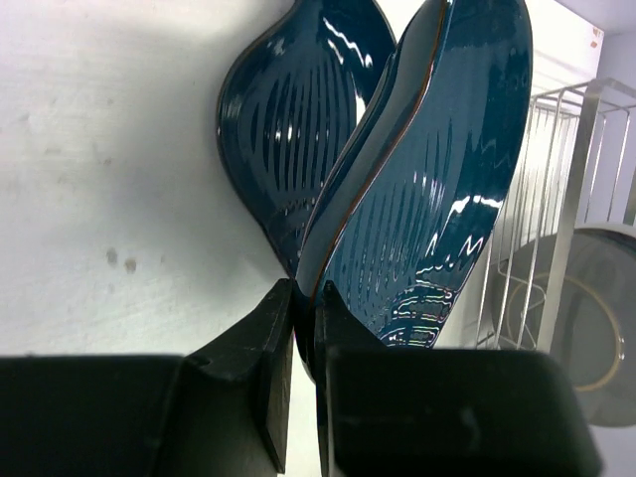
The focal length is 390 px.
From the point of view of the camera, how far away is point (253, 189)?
214mm

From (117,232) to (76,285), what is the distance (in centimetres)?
3.4

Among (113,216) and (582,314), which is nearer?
(113,216)

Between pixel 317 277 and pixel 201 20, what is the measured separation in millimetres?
173

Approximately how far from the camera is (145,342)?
0.226 metres

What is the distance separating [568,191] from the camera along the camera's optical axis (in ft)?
1.252

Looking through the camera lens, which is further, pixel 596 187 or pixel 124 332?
pixel 596 187

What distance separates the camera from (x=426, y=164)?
173 millimetres

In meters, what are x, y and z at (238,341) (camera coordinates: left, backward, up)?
(0.018, -0.086, -0.022)

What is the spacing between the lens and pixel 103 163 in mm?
193

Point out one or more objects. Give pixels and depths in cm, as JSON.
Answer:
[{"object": "rack", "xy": [586, 149], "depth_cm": 36.5}]

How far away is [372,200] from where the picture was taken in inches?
6.27

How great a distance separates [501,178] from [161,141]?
17.9 cm

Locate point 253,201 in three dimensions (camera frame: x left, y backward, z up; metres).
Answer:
(0.037, -0.217, 0.024)

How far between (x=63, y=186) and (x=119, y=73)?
62 millimetres

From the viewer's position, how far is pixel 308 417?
34.0 centimetres

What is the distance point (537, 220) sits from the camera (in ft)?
1.975

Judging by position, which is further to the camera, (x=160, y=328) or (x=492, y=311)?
(x=492, y=311)
